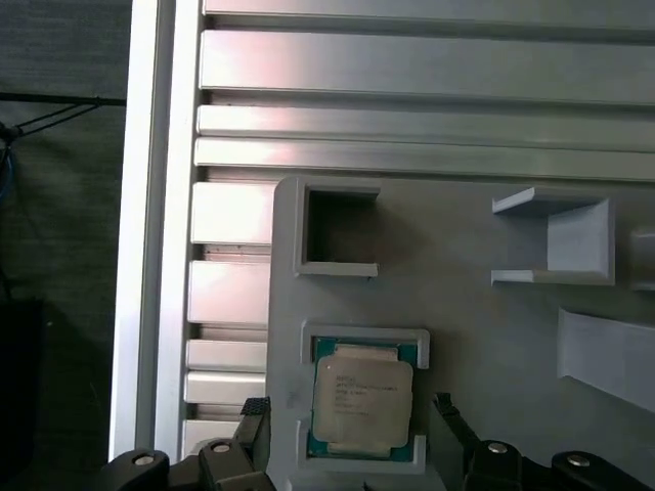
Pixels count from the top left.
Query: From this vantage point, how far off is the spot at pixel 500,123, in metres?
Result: 0.208 metres
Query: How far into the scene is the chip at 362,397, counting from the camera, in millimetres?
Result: 180 millimetres
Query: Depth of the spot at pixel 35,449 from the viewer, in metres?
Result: 1.036 metres
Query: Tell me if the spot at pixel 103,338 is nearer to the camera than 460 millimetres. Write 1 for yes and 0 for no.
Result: 0
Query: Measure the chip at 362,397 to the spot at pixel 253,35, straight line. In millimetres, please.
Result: 187 millimetres
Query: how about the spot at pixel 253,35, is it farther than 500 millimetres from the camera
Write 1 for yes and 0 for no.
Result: 0
